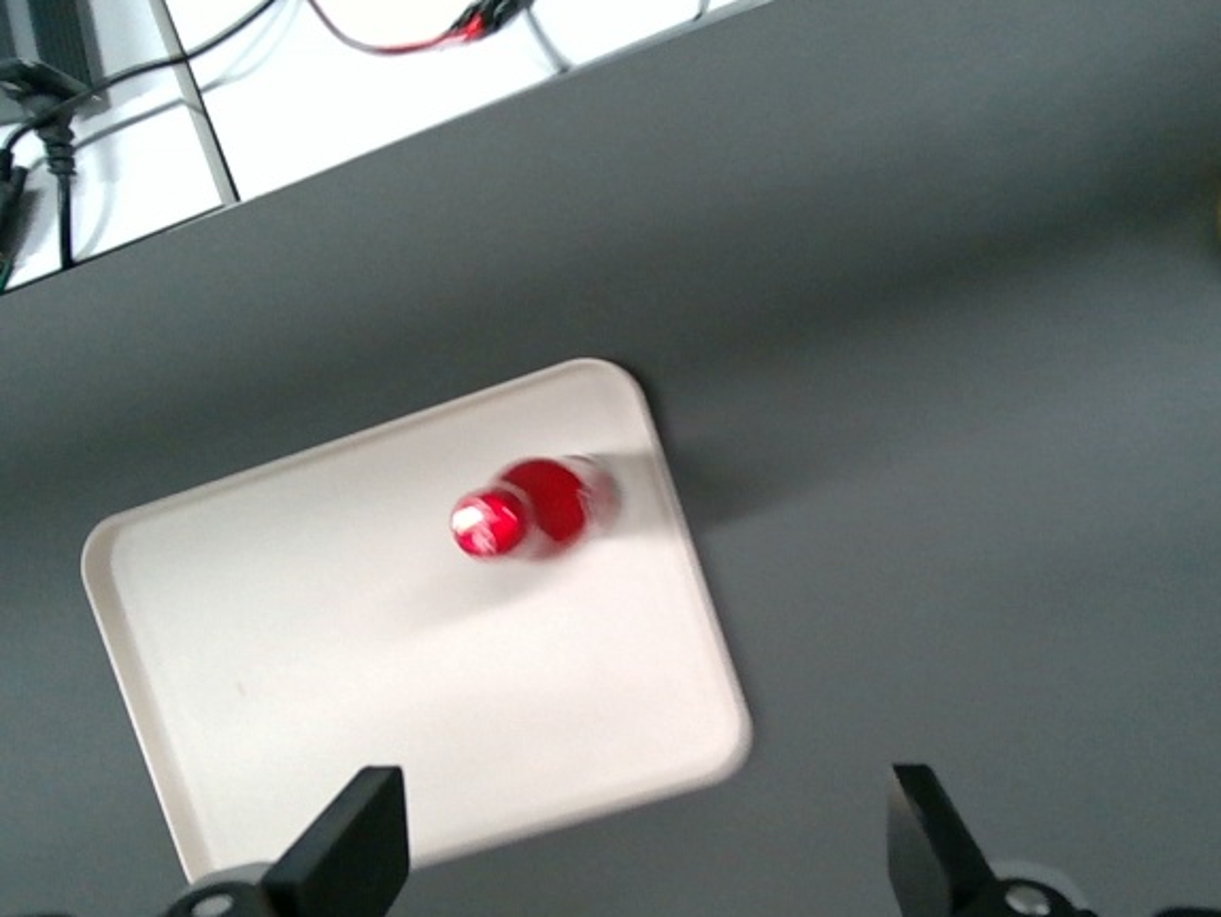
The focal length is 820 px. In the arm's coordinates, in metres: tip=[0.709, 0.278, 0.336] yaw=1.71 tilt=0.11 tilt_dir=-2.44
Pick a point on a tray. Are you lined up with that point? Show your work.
Tray: pixel (362, 669)
Spot straight below the gripper: (711, 566)
Gap right in the image ≈ -0.217 m
Gap up in the image ≈ -0.062 m
Image right, in the arm's axes = (cos(yaw), sin(yaw)) = (cos(1.71), sin(1.71)) = (-0.139, 0.990)
Image up, in the arm's axes = (-sin(yaw), cos(yaw)) = (-0.990, -0.139)
Move = gap right × image right + gap up × image up = -0.217 × (-0.139, 0.990) + (-0.062) × (-0.990, -0.139) = (0.092, -0.206) m
New position = tip + move = (0.709, 0.278) + (0.092, -0.206) = (0.801, 0.072) m
Distance to move = √(0.092² + (-0.206)²) = 0.226 m
Lined up (within 0.02 m)? 0.226 ≥ 0.02, so no
